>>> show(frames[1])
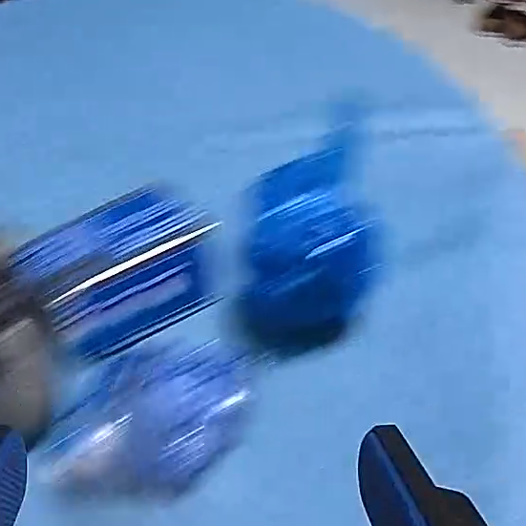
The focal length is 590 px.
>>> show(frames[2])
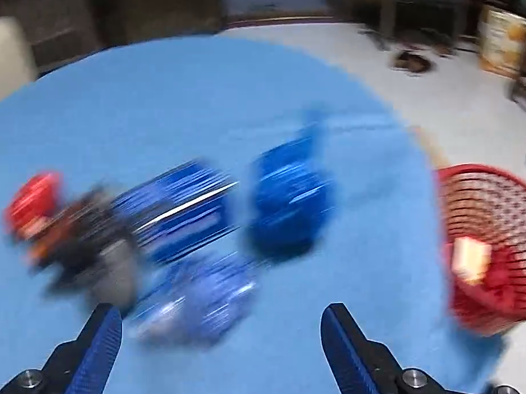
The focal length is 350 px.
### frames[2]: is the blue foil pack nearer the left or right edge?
Left.

